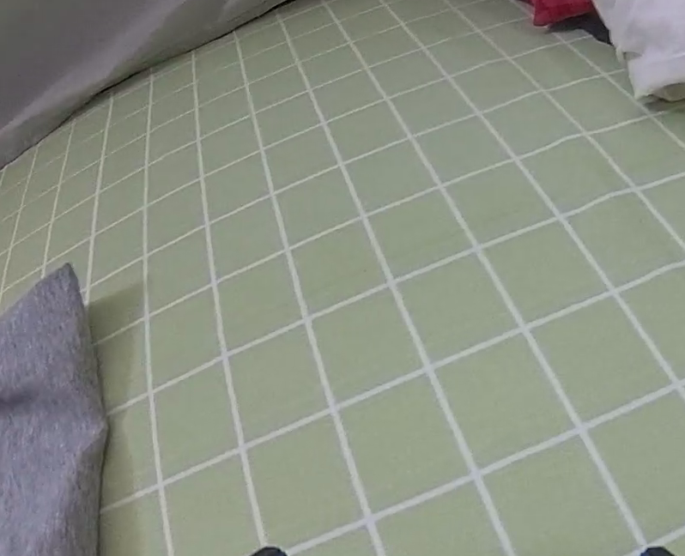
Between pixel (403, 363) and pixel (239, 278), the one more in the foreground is pixel (403, 363).
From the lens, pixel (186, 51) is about 52 cm away.
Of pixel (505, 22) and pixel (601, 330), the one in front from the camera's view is pixel (601, 330).
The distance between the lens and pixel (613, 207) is 26 cm.
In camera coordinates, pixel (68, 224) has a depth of 40 cm.
